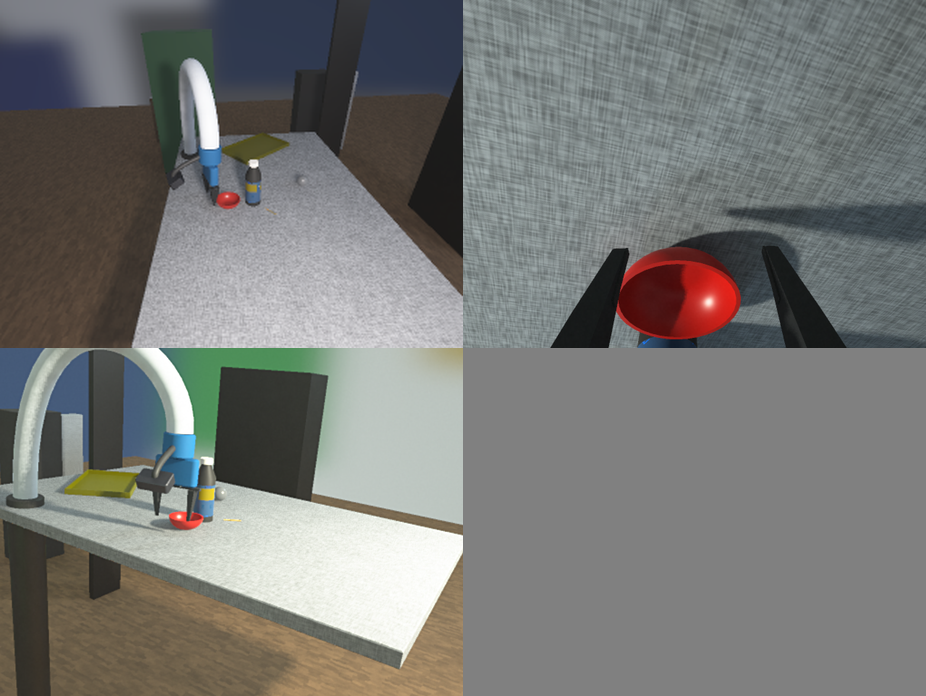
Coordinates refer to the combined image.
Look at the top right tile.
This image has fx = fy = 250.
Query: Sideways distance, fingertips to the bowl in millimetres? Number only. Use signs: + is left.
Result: +13
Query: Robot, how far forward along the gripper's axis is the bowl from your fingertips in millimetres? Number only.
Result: 27
